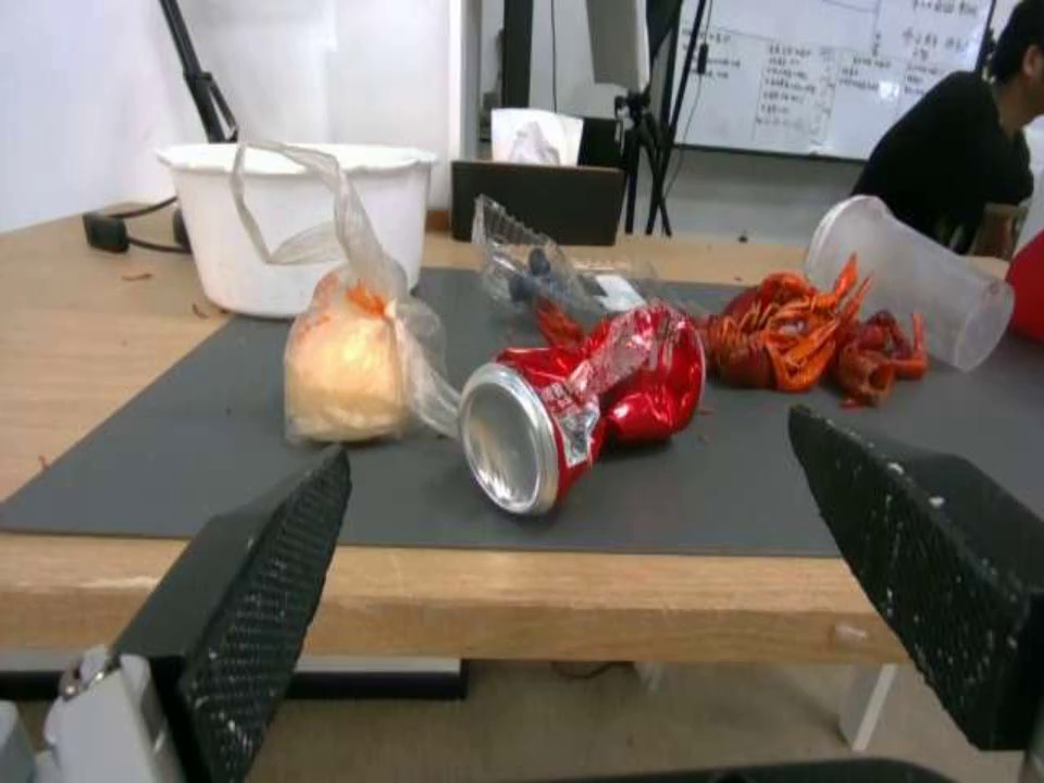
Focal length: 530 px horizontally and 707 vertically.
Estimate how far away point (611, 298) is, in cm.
51.7
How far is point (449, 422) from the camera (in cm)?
27.8
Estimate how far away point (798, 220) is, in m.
2.796
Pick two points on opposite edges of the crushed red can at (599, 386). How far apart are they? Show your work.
Actual size ~ 13.5 cm
Opposite edges: (469, 464), (695, 329)
Size in the image = sqrt((695 - 469)**2 + (464 - 329)**2) = 263 px
